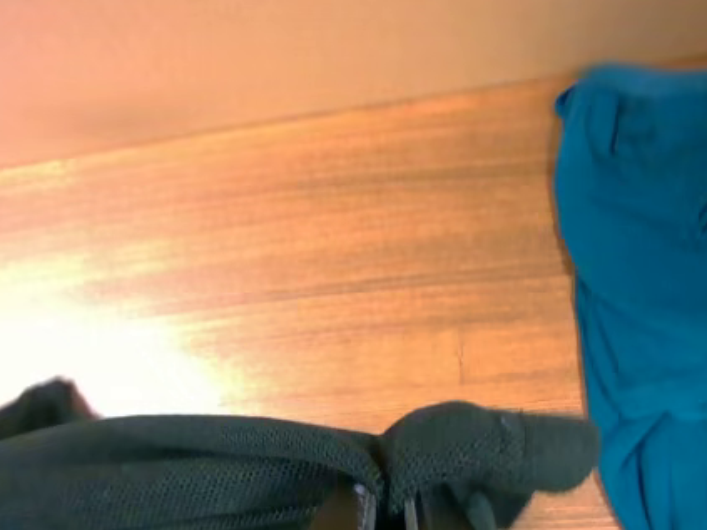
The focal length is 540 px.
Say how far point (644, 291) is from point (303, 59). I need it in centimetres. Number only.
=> 40.9
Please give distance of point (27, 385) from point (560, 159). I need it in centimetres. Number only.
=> 59.3
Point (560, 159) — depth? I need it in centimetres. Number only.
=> 55.2
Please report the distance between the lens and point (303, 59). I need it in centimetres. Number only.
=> 57.4
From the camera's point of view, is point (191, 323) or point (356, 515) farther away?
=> point (191, 323)
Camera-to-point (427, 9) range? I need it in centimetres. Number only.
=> 52.2
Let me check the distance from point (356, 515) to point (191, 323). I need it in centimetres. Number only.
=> 52.8
